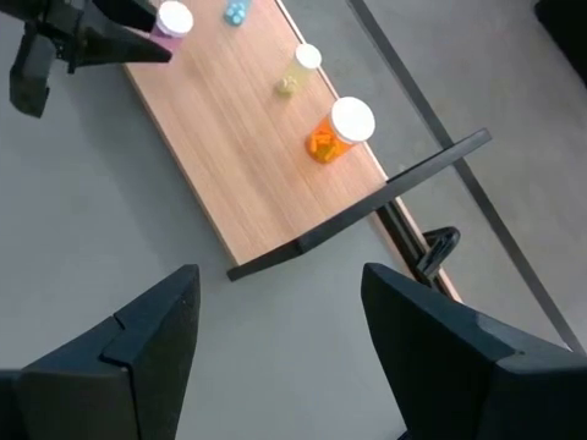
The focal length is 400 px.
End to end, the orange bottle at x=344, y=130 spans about 7 centimeters.
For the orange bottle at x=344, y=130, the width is 4 centimeters.
